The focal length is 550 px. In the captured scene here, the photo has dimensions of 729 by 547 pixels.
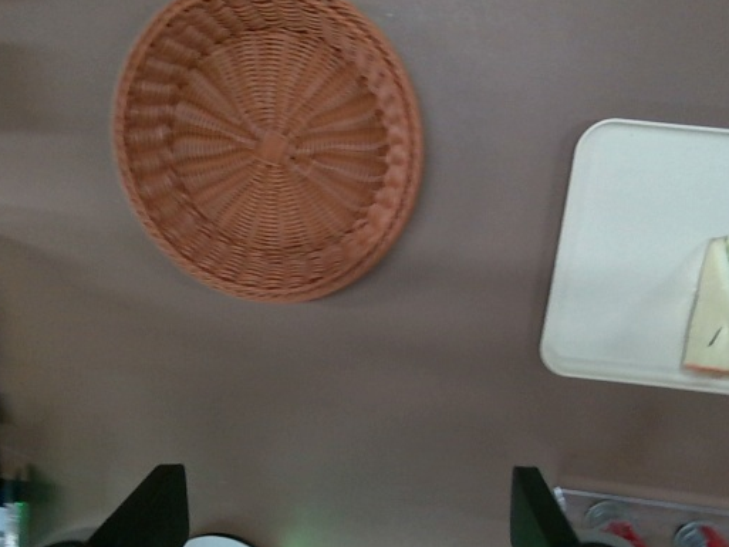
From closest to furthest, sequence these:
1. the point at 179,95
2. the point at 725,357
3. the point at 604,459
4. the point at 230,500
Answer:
the point at 725,357, the point at 179,95, the point at 604,459, the point at 230,500

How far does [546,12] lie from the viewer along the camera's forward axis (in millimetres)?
506

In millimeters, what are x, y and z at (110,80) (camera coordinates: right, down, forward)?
(-256, -195, 578)

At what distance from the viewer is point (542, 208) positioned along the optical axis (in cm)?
54.8

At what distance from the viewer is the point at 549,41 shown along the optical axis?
0.51 metres

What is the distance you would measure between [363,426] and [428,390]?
3.57 inches

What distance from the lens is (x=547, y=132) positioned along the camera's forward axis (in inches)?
20.88

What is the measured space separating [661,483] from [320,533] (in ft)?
1.36

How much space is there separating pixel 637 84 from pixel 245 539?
0.69 m

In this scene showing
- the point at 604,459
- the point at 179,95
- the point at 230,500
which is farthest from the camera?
the point at 230,500

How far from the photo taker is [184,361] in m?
0.65

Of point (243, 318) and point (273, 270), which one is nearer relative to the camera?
point (273, 270)

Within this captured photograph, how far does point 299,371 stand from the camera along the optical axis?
631 millimetres

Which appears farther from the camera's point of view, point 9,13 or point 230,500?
point 230,500

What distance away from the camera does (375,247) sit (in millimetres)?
527

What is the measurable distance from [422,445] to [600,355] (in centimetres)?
22.5

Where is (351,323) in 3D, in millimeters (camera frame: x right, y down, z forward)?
(-13, 55, 607)

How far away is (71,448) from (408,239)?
0.50 meters

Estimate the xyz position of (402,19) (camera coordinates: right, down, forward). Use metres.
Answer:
(0.037, -0.238, 0.525)

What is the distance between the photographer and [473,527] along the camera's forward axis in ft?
2.14

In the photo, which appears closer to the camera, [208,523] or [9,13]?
[9,13]

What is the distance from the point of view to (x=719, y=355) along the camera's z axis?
19.71 inches

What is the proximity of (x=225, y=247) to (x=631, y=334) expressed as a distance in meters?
0.44
